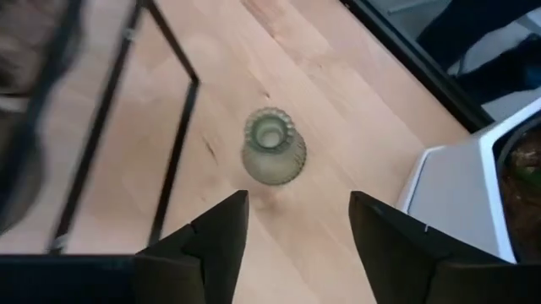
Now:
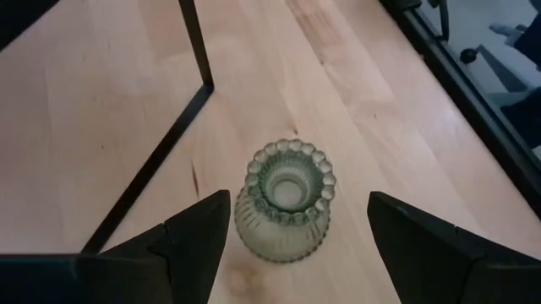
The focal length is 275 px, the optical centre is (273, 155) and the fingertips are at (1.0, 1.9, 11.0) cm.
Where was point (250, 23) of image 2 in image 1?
[209, 18]
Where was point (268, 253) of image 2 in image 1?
[272, 180]
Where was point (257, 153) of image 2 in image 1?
[247, 121]
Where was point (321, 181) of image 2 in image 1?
[286, 126]
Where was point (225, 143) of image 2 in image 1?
[221, 118]
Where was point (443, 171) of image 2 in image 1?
[375, 93]
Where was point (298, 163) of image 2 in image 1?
[271, 120]
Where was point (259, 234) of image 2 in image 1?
[263, 170]
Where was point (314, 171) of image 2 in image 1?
[281, 122]
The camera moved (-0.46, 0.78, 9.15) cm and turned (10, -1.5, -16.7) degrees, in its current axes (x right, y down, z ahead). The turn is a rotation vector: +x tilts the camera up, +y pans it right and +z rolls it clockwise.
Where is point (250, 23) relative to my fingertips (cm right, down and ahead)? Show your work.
Same point in image 1: (209, 18)
Lens distortion: small
Corrected for the turn = (209, 18) rotated by (-10, 1.5, 16.7) degrees = (253, 63)
Parallax in y = 63 - 23 = 40 px
Pixels from centre = 63 - 155 = -92 px
Depth = (focal length * move down - pixels from centre * move ahead) / parallax = (275 * 0.78 - (-92) * 9.15) / 40 = (214.5 - (-841.8)) / 40 = 1056.3 / 40 = 26.4 cm
Right of the camera = (x - centre x) * depth / focal length = (250 - 273) * 26.4 / 275 = -2.2 cm
Down from the camera = (y - centre y) * depth / focal length = (23 - 155) * 26.4 / 275 = -12.7 cm
From the fingertips = (right, down, depth) - fingertips = (-2.2, -12.7, 26.4) - (1.0, 1.9, 11.0) = (-3.2, -14.6, 15.4) cm
Between the fingers? no
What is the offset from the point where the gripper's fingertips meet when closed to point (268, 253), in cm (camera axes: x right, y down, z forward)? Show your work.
Same point in image 1: (272, 180)
Lens distortion: small
Corrected for the turn = (272, 180) rotated by (-10, 1.5, 16.7) degrees = (265, 229)
Parallax in y = 229 - 253 = -24 px
Pixels from centre = 229 - 155 = 74 px
Depth = (focal length * move down - pixels from centre * move ahead) / parallax = (275 * 0.78 - 74 * 9.15) / (-24) = (214.5 - 677.1) / (-24) = -462.6 / (-24) = 19.3 cm
Right of the camera = (x - centre x) * depth / focal length = (268 - 273) * 19.3 / 275 = -0.4 cm
Down from the camera = (y - centre y) * depth / focal length = (253 - 155) * 19.3 / 275 = 6.9 cm
From the fingertips = (right, down, depth) - fingertips = (-0.4, 6.9, 19.3) - (1.0, 1.9, 11.0) = (-1.4, 5.0, 8.3) cm
Between the fingers? no
